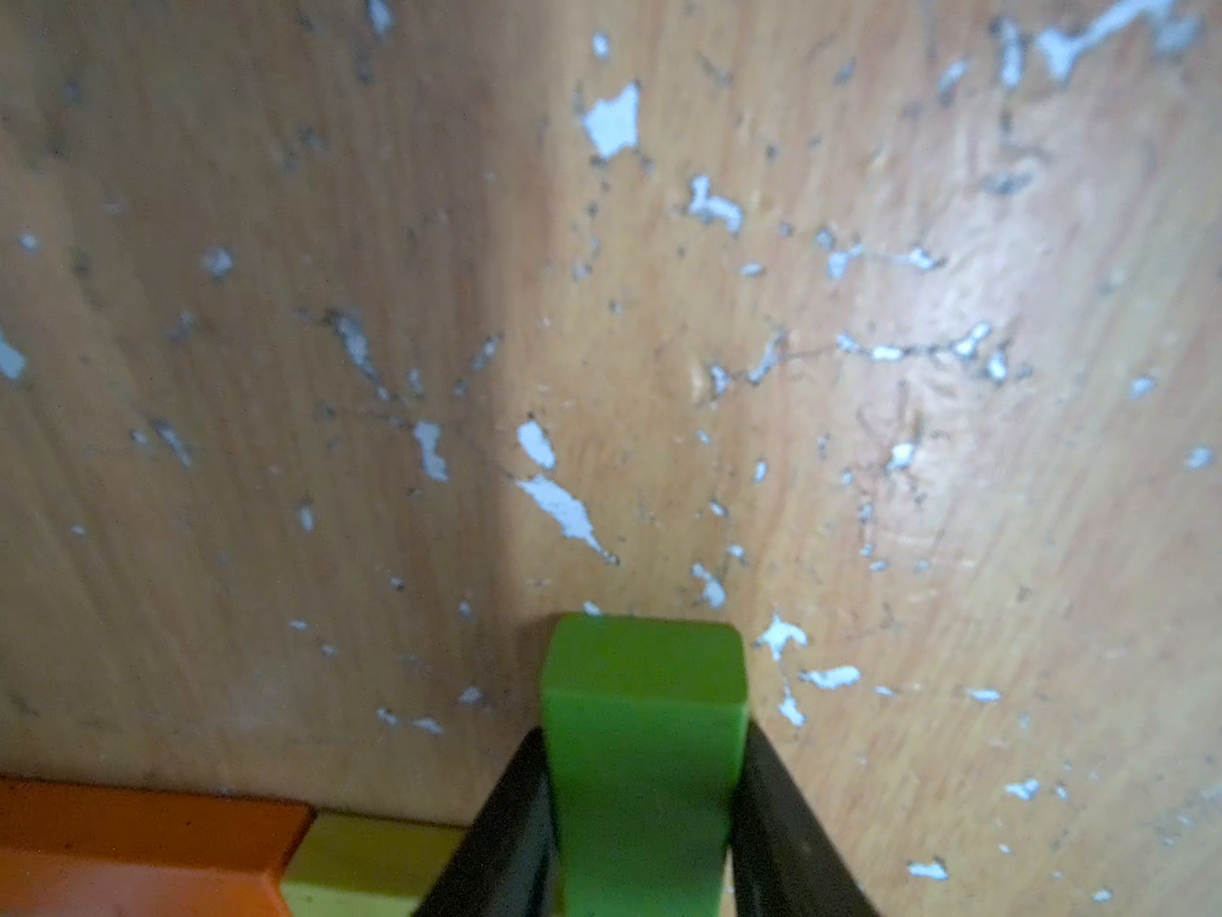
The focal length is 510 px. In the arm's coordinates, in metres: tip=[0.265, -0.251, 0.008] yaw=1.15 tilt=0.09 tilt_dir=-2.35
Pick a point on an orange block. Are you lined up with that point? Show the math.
Orange block: pixel (101, 834)
Spot straight below the gripper: (637, 755)
Offset right in the picture ≈ -0.110 m
Offset up in the picture ≈ -0.023 m
Picture right, in the arm's axes = (cos(yaw), sin(yaw)) = (cos(1.15), sin(1.15)) = (0.408, 0.913)
Picture up, in the arm's axes = (-sin(yaw), cos(yaw)) = (-0.913, 0.408)
Move = offset right × picture right + offset up × picture up = -0.110 × (0.408, 0.913) + (-0.023) × (-0.913, 0.408) = (-0.024, -0.110) m
New position = tip + move = (0.265, -0.251) + (-0.024, -0.110) = (0.241, -0.361) m
Distance to move = √((-0.024)² + (-0.110)²) = 0.113 m
Lined up (within 0.02 m)? 0.113 ≥ 0.02, so no
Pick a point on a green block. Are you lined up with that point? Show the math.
Green block: pixel (644, 715)
Spot straight below the gripper: (637, 755)
Offset right in the picture ≈ 0.002 m
Offset up in the picture ≈ 0.026 m
Picture right, in the arm's axes = (cos(yaw), sin(yaw)) = (cos(1.15), sin(1.15)) = (0.408, 0.913)
Picture up, in the arm's axes = (-sin(yaw), cos(yaw)) = (-0.913, 0.408)
Move = offset right × picture right + offset up × picture up = 0.002 × (0.408, 0.913) + 0.026 × (-0.913, 0.408) = (-0.023, 0.012) m
New position = tip + move = (0.265, -0.251) + (-0.023, 0.012) = (0.242, -0.239) m
Distance to move = √((-0.023)² + 0.012²) = 0.026 m
Lined up (within 0.02 m)? 0.026 ≥ 0.02, so no
